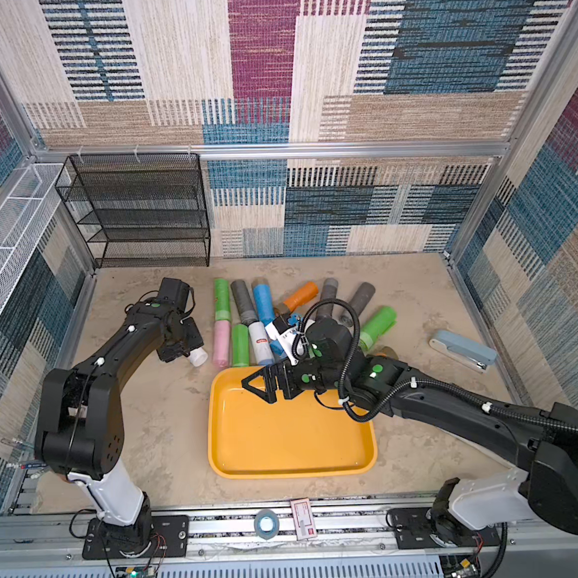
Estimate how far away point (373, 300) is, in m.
1.120
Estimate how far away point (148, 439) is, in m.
0.878
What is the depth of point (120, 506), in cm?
59.6
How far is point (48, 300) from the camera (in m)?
1.031
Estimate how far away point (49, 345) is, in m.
1.037
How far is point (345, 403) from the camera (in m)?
0.593
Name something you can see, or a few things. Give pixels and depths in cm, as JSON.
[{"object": "tape roll on rail", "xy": [259, 516], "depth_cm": 76.6}]
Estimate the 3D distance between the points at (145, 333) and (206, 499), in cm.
41.3
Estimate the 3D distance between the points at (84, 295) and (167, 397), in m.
0.489
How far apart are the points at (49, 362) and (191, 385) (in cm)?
41.0
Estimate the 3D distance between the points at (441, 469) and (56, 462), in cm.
76.0
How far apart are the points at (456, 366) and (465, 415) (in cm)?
55.3
